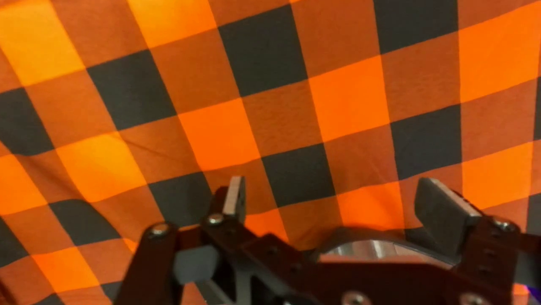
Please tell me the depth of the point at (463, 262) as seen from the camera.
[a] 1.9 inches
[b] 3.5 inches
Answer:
[b] 3.5 inches
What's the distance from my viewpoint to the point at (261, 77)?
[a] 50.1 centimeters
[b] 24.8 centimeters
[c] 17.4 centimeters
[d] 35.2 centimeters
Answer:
[c] 17.4 centimeters
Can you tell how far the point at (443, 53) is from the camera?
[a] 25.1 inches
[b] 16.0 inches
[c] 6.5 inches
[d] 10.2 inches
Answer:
[c] 6.5 inches
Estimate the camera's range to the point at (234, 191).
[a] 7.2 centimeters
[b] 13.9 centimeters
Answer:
[b] 13.9 centimeters
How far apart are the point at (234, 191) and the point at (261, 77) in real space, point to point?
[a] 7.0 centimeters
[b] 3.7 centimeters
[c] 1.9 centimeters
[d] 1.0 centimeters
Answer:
[a] 7.0 centimeters
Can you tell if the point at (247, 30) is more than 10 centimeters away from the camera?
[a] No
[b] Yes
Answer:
[b] Yes
